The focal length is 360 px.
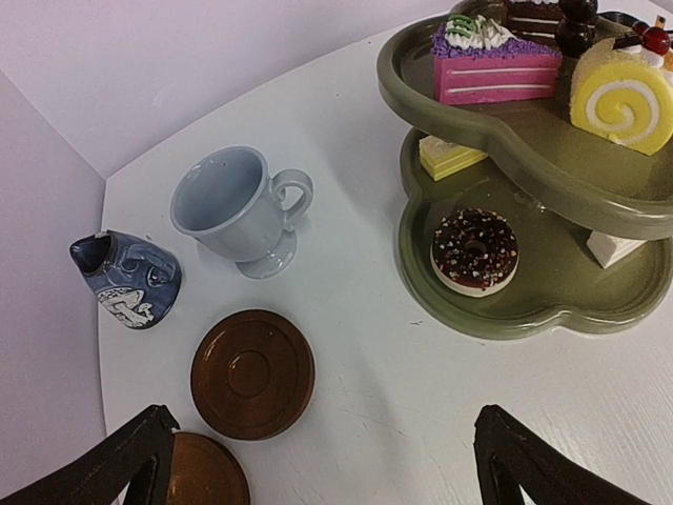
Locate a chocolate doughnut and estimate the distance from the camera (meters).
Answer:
(475, 249), 0.243 meters

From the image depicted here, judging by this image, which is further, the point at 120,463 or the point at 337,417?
the point at 337,417

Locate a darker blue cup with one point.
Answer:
[126, 279]

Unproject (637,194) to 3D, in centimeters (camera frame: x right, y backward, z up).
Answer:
(14.2, -12.0, 2.4)

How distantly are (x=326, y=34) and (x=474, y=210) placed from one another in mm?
409

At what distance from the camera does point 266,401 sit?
0.26 meters

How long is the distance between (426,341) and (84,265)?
320 millimetres

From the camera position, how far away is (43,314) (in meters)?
0.29

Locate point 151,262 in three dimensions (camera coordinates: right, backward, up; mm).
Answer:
(-164, -311, -15)

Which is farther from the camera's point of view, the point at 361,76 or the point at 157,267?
the point at 361,76

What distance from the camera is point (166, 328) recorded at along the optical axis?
32.8 cm

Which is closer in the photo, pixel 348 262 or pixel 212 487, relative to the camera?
pixel 212 487

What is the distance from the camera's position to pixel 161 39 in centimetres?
41.4

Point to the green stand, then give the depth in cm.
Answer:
(505, 321), 23.1 cm

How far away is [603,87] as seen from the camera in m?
0.12

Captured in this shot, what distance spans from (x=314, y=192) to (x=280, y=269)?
0.297 feet

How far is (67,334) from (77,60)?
37.2 centimetres

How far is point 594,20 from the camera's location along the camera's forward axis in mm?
133

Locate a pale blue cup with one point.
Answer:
(233, 205)

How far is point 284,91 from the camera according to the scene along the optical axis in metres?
0.48

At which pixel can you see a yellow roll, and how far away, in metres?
[623, 100], 0.122 metres

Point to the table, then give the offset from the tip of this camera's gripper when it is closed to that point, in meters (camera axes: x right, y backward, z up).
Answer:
[358,347], offset (0.024, -0.174, -0.024)

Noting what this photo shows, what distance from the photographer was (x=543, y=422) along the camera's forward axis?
19.6cm
